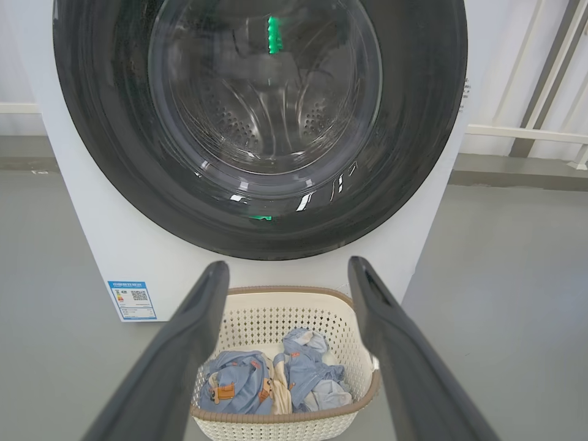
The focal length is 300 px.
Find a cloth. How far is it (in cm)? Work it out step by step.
Location: (239, 384)
Endpoints: (205, 382), (271, 382)
Size in pixels = 271 - 205 = 66 px
Real size ≈ 10.0 cm
Distance = focal length × real size / size in pixels = 300 × 10.0 / 66 = 45.5 cm
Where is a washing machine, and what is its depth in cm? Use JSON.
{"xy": [258, 118], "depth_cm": 44.5}
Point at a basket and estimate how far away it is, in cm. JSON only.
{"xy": [266, 310], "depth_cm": 55.7}
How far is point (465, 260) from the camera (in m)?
0.860
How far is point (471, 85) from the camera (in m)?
0.400
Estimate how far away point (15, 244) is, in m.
0.788
